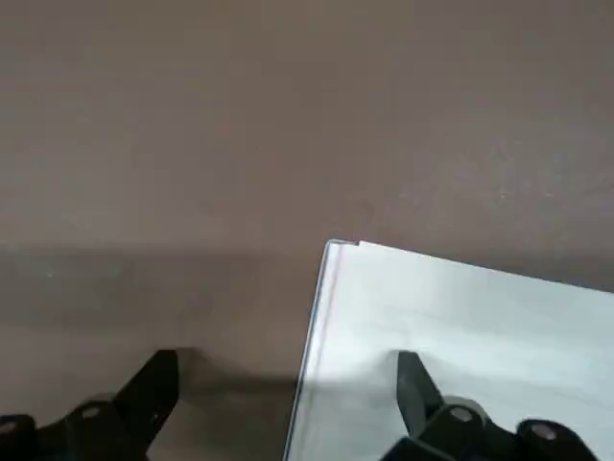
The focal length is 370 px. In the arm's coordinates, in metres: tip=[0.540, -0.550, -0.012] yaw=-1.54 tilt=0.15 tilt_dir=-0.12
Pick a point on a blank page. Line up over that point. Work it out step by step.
Blank page: pixel (516, 345)
Going straight down, the gripper lands at: (289, 356)
Error right in the picture ≈ 0.086 m
Error up in the picture ≈ 0.008 m
Picture right, in the arm's axes = (cos(yaw), sin(yaw)) = (cos(-1.54), sin(-1.54)) = (0.031, -1.000)
Picture up, in the arm's axes = (-sin(yaw), cos(yaw)) = (1.000, 0.031)
Move = error right × picture right + error up × picture up = 0.086 × (0.031, -1.000) + 0.008 × (1.000, 0.031) = (0.011, -0.086) m
Goal = tip + move = (0.540, -0.550) + (0.011, -0.086) = (0.551, -0.636) m
Length of the move = √(0.011² + (-0.086)²) = 0.087 m
Lined up already (within 0.02 m)? 0.087 ≥ 0.02, so no
